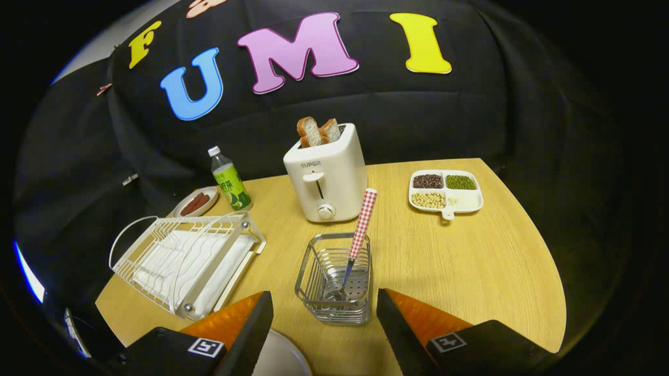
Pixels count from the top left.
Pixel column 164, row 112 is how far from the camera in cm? 64.0 cm
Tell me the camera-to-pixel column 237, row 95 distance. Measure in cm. 61.7 cm
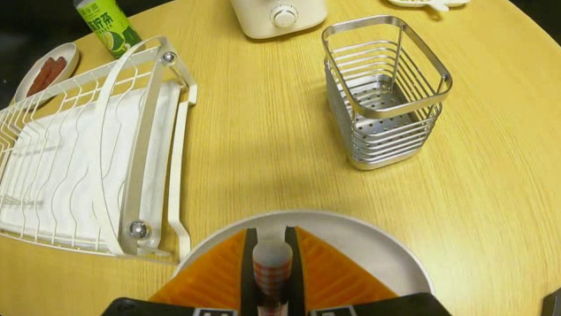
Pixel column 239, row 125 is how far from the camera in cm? 30.2 cm
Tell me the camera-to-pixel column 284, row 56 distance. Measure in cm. 34.2 cm
